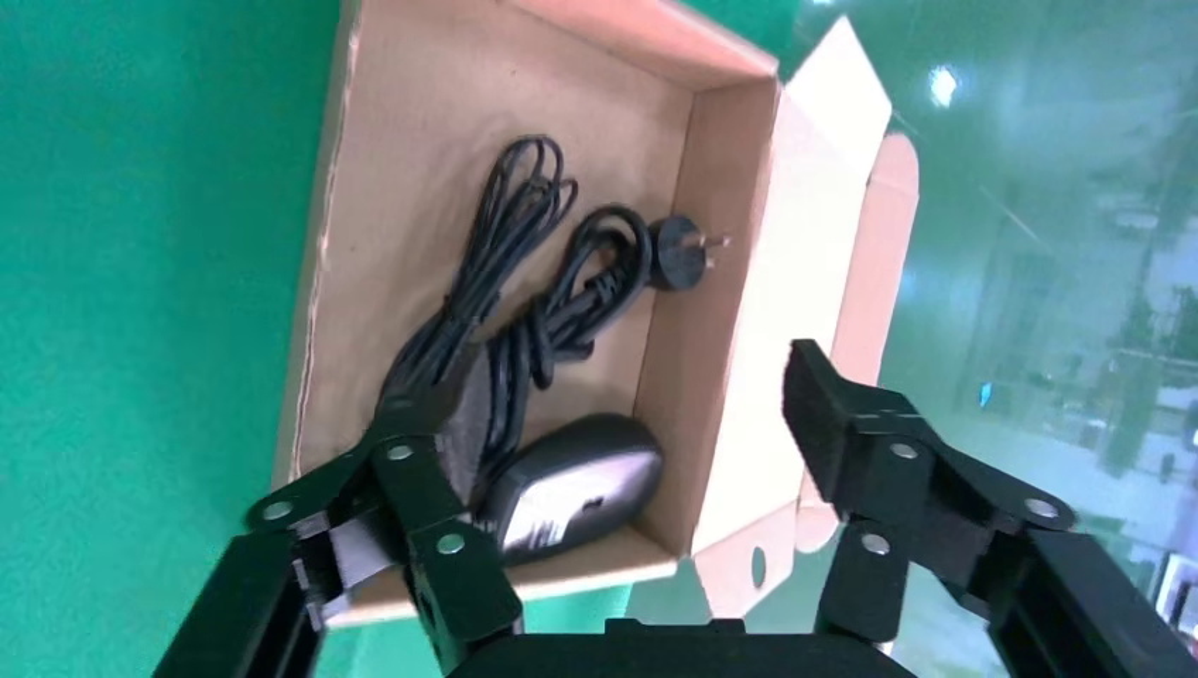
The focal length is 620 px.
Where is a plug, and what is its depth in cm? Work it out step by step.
Location: (684, 260)
Opposite edges: (689, 219), (689, 288)
Size in pixels = 288 - 219 = 69 px
Actual size: about 3.3 cm
Distance from the camera = focal length * actual size / size in pixels = 620 * 3.3 / 69 = 29.7 cm
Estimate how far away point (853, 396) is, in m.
0.128
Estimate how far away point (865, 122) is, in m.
0.387
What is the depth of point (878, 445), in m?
0.112
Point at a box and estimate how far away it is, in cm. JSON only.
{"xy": [712, 144], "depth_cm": 30.4}
